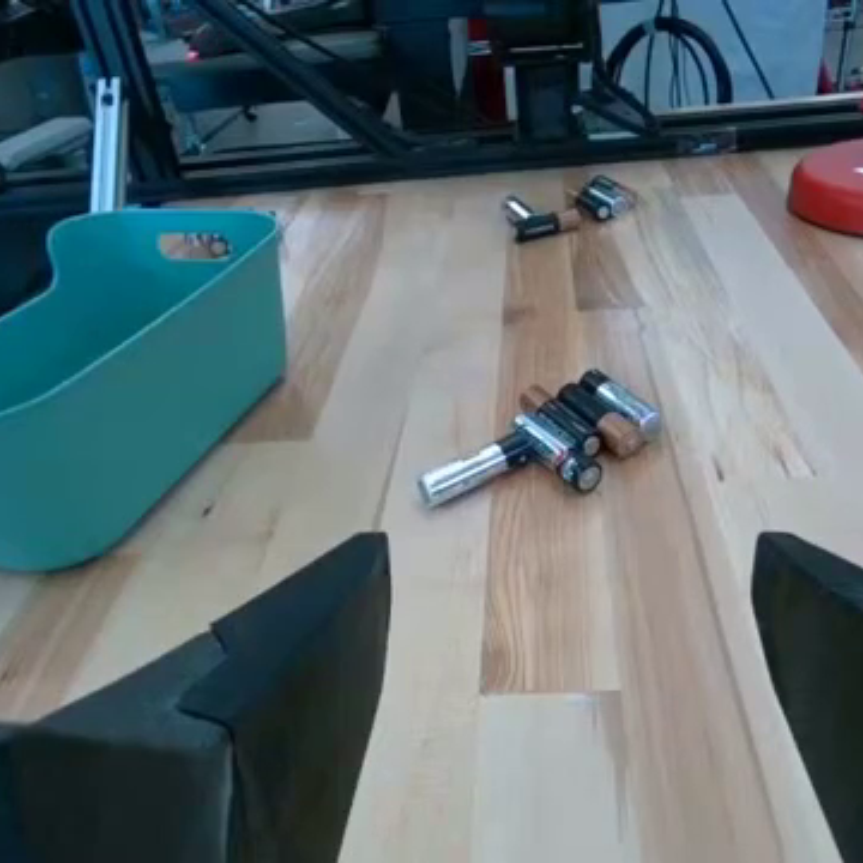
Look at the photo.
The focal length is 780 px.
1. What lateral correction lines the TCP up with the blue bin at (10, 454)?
About 7 in to the left, I think.
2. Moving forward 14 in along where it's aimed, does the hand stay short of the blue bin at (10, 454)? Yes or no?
No.
